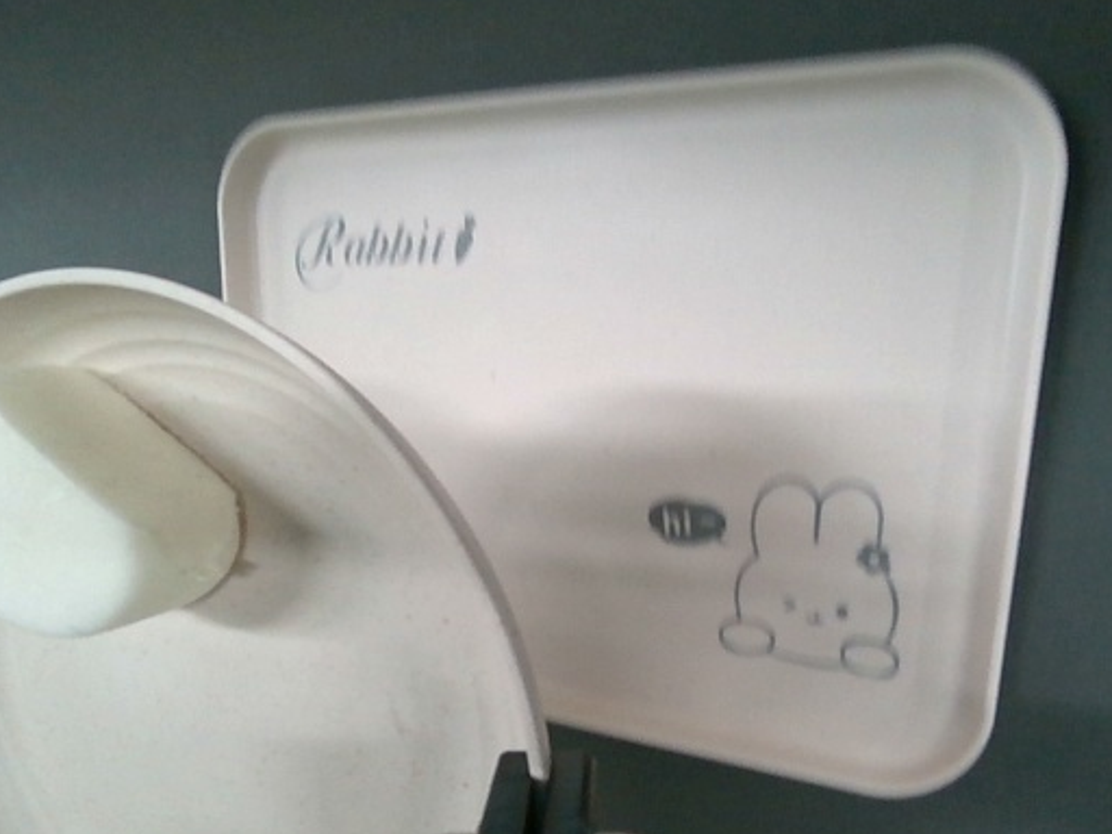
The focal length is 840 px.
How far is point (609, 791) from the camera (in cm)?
32.4
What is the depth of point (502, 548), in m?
0.320
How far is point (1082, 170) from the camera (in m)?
0.228
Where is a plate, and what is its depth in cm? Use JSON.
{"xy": [700, 331], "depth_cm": 27.5}
